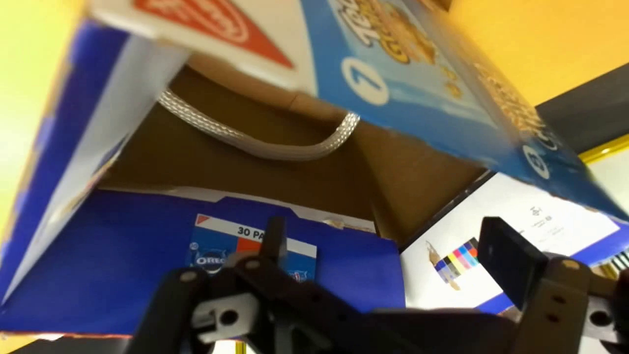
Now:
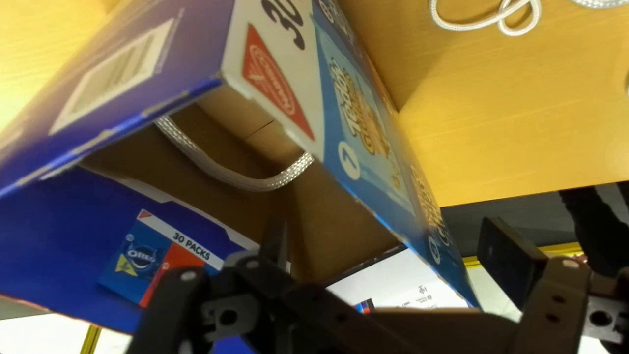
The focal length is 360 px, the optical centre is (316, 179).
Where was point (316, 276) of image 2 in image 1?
[405, 227]
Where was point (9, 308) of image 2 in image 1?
hidden
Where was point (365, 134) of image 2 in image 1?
[389, 41]
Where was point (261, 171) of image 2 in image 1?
[321, 136]
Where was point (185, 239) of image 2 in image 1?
[251, 230]
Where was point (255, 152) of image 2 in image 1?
[305, 117]
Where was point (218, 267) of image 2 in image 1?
[294, 249]
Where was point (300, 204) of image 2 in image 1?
[367, 156]
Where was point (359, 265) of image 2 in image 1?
[450, 204]
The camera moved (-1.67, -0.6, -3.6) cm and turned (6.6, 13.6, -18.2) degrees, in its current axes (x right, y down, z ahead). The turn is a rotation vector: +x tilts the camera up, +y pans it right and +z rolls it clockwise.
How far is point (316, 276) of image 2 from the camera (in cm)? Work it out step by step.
In image 1: (405, 227)
Lens distortion: small
Without the rotation = (405, 227) rotated by (-6.6, -13.6, 18.2) degrees = (294, 280)
Disparity in x = 294 - 316 = -22 px
Pixels from centre = 294 - 316 = -22 px
Depth = (focal length * move right - pixels from centre * move ahead) / disparity = (360 * (-1.67) - (-22) * (-3.6)) / (-22) = (-601.2 - 79.2) / (-22) = -680.4 / (-22) = 30.9 cm
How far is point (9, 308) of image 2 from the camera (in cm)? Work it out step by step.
In image 1: hidden, so can't triangulate
Depth by eye: about 276.2 cm
